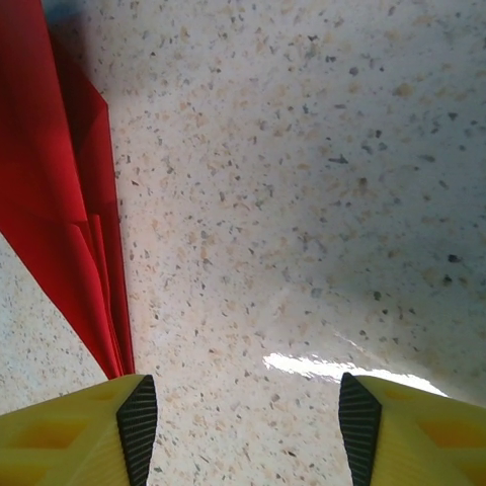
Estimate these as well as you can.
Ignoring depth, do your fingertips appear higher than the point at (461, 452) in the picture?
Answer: yes
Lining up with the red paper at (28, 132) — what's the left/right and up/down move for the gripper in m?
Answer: left 0.097, then up 0.041
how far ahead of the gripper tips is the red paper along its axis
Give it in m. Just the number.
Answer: 0.111
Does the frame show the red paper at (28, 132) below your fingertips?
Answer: no
